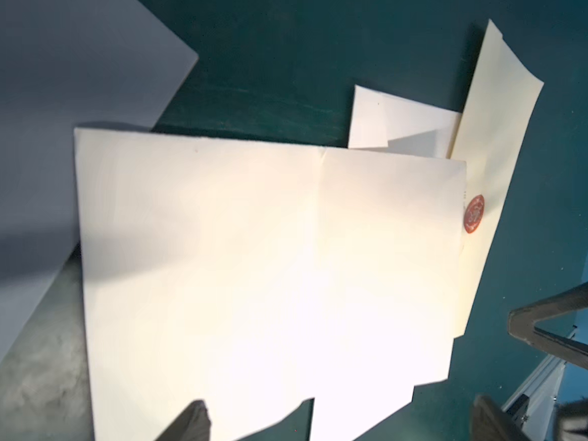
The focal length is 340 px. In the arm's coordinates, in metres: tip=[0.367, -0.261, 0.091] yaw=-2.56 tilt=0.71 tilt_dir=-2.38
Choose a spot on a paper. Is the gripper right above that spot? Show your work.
Paper: at (270, 260)
Where the gripper would land: (228, 282)
Offset right in the image ≈ 0.020 m
Offset up in the image ≈ 0.003 m
Image right, in the arm's axes = (cos(yaw), sin(yaw)) = (cos(-2.56), sin(-2.56)) = (-0.836, -0.549)
Image up, in the arm's axes = (-sin(yaw), cos(yaw)) = (0.549, -0.836)
Move = offset right × image right + offset up × image up = 0.020 × (-0.836, -0.549) + 0.003 × (0.549, -0.836) = (-0.015, -0.013) m
Target = tip + move = (0.367, -0.261) + (-0.015, -0.013) = (0.352, -0.274) m
Distance to move = √((-0.015)² + (-0.013)²) = 0.01985 m
Lined up (within 0.02 m)? 0.01985 < 0.02, so yes
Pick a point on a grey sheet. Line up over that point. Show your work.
Grey sheet: at (10, 45)
Where the gripper would land: (228, 282)
Offset right in the image ≈ -0.050 m
Offset up in the image ≈ 0.088 m
Image right, in the arm's axes = (cos(yaw), sin(yaw)) = (cos(-2.56), sin(-2.56)) = (-0.836, -0.549)
Image up, in the arm's axes = (-sin(yaw), cos(yaw)) = (0.549, -0.836)
Move = offset right × image right + offset up × image up = -0.050 × (-0.836, -0.549) + 0.088 × (0.549, -0.836) = (0.090, -0.046) m
Target = tip + move = (0.367, -0.261) + (0.090, -0.046) = (0.457, -0.307) m
Distance to move = √(0.090² + (-0.046)²) = 0.101 m
Lined up before the move (within 0.02 m)? 0.101 ≥ 0.02, so no
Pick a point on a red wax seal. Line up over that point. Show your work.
Red wax seal: at (475, 209)
Where the gripper would land: (228, 282)
Offset right in the image ≈ 0.201 m
Offset up in the image ≈ -0.016 m (measured parallel to the ground, though from here the point appears above the landing spot)
Image right, in the arm's axes = (cos(yaw), sin(yaw)) = (cos(-2.56), sin(-2.56)) = (-0.836, -0.549)
Image up, in the arm's axes = (-sin(yaw), cos(yaw)) = (0.549, -0.836)
Move = offset right × image right + offset up × image up = 0.201 × (-0.836, -0.549) + (-0.016) × (0.549, -0.836) = (-0.177, -0.097) m
Target = tip + move = (0.367, -0.261) + (-0.177, -0.097) = (0.190, -0.358) m
Distance to move = √((-0.177)² + (-0.097)²) = 0.202 m
Lined up before the move (within 0.02 m)? 0.202 ≥ 0.02, so no
